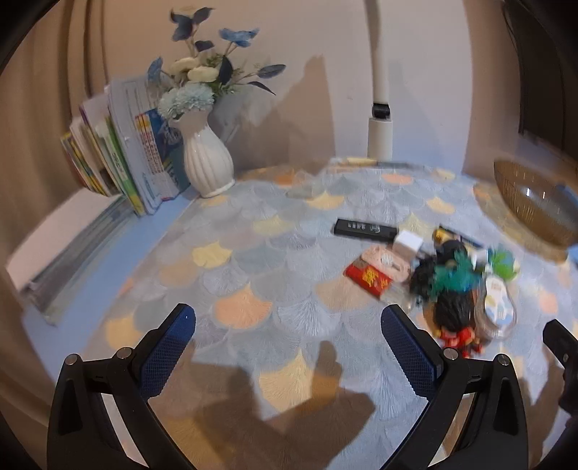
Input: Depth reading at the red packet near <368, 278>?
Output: 19 cm
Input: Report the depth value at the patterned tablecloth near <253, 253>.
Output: 25 cm
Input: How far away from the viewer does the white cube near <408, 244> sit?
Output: 20 cm
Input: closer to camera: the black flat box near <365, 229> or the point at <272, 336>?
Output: the point at <272, 336>
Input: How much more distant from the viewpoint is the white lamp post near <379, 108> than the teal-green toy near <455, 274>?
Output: 15 cm
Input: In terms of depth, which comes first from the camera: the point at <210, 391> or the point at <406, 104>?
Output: the point at <210, 391>
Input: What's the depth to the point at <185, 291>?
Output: 22 cm
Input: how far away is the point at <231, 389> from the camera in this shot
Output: 14 cm
